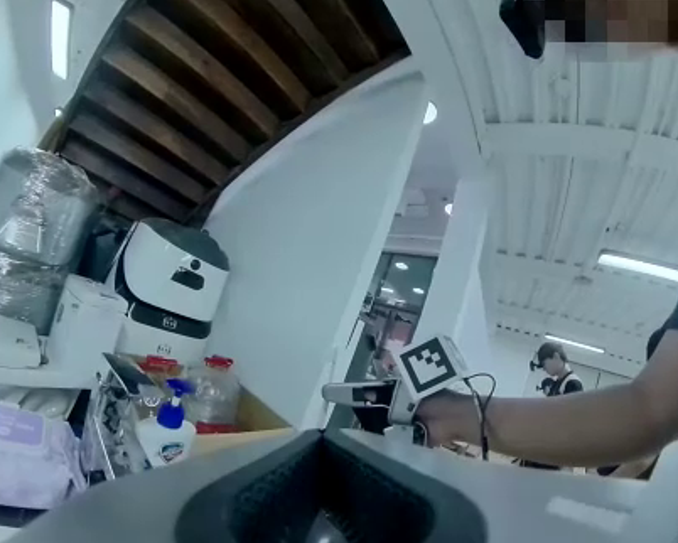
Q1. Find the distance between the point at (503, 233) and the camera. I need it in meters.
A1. Around 2.741m.

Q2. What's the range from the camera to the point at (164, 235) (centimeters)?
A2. Around 105.9cm.

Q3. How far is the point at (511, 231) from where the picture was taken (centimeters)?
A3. Around 264.2cm.

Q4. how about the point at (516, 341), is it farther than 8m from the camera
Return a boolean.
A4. False

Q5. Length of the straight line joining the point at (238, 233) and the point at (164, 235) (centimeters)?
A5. Around 67.6cm.

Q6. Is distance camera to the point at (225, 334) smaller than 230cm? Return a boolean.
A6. True

